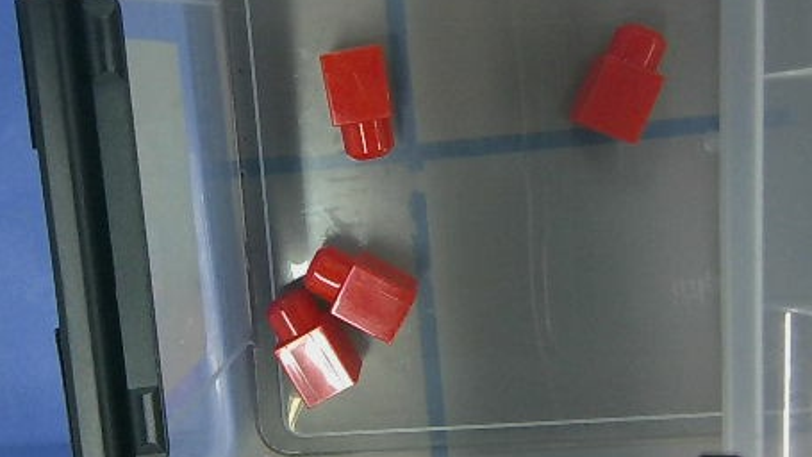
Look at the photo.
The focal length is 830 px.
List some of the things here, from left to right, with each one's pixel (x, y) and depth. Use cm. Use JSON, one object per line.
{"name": "red block", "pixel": [314, 352], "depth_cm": 43.0}
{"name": "red block", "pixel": [356, 79], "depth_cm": 40.9}
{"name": "red block", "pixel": [368, 293], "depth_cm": 42.5}
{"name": "red block", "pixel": [620, 91], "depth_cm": 40.2}

